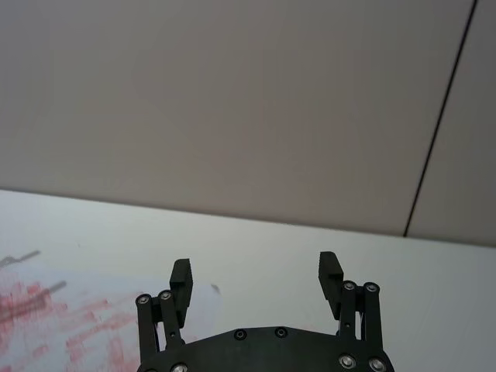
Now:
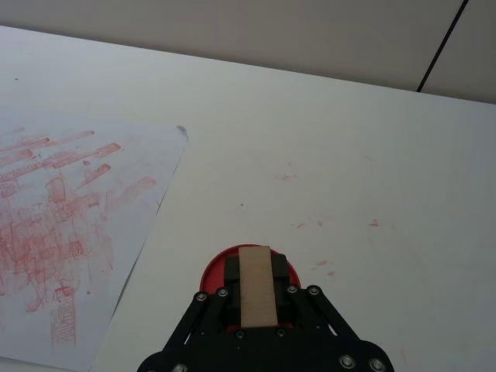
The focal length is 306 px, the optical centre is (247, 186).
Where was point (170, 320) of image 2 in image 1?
out of view
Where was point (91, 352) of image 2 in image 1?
out of view
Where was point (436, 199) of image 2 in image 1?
[435, 345]
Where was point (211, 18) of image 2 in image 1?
[229, 190]
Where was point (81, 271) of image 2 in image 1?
out of view
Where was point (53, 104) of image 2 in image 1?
[102, 266]
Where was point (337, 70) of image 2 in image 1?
[332, 224]
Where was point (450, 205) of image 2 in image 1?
[448, 351]
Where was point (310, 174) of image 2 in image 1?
[322, 325]
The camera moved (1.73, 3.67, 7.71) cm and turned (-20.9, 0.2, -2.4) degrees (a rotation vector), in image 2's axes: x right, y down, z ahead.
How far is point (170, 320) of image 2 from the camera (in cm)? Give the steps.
Match in image 1: out of view, so can't triangulate
Depth by eye ≈ 18.9 cm
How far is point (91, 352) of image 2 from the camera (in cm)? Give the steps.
Match in image 1: out of view, so can't triangulate
Depth by eye ≈ 17.5 cm
